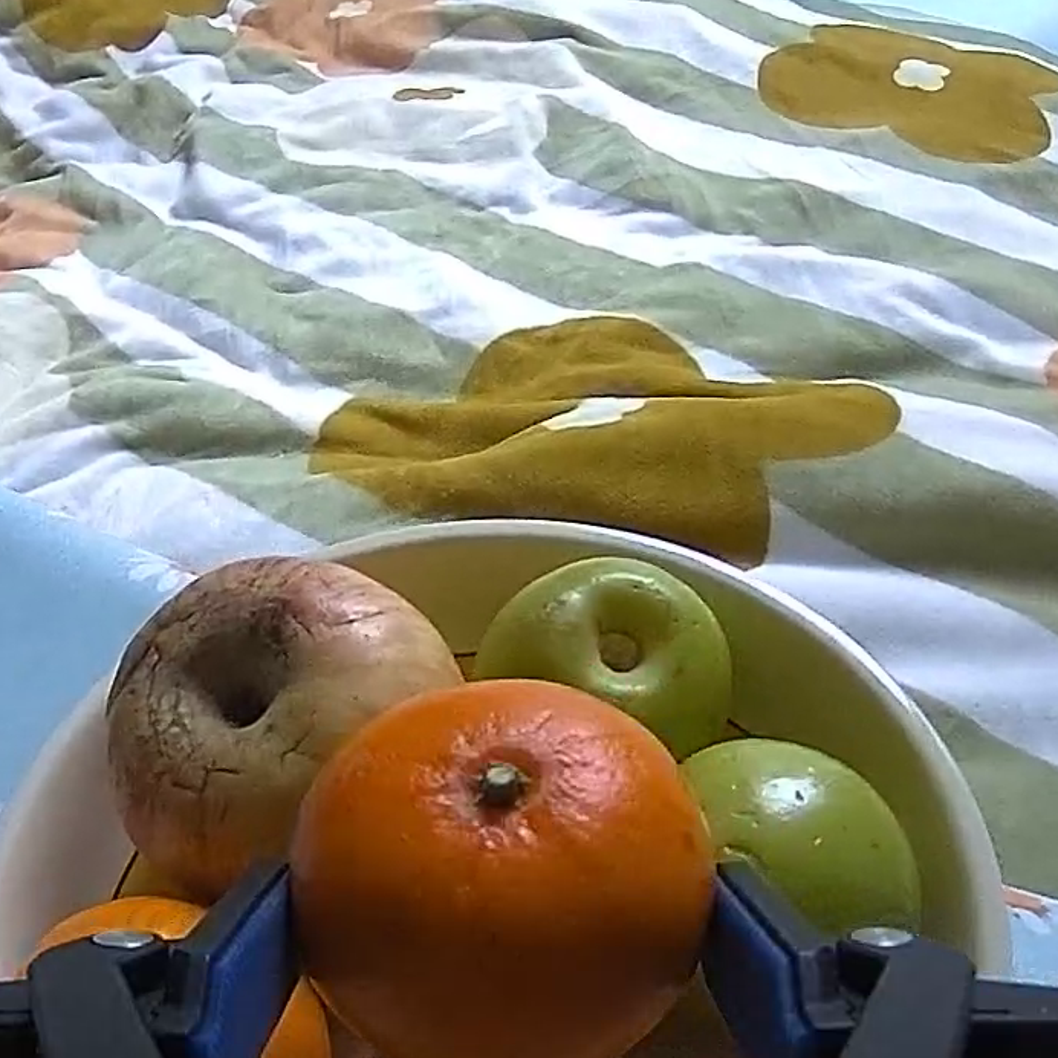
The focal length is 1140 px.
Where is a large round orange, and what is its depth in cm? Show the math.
Position in the image: (499, 858)
Edges: (294, 908), (711, 862)
Span in the image = √((711 − 294)² + (908 − 862)²) = 420 px
Real span ≈ 4.7 cm
Depth = focal length × real span / span in the image = 1140 × 4.7 / 420 = 12.8 cm
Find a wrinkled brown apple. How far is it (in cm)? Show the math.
Position in the image: (262, 664)
Edges: (124, 827), (373, 581)
Span in the image = √((373 − 124)² + (827 − 581)²) = 350 px
Real span ≈ 6.5 cm
Depth = focal length × real span / span in the image = 1140 × 6.5 / 350 = 21.2 cm
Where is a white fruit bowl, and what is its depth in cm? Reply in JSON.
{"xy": [58, 850], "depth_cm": 22.4}
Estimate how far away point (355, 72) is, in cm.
99.3
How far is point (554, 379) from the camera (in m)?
0.65
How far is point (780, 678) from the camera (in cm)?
23.7
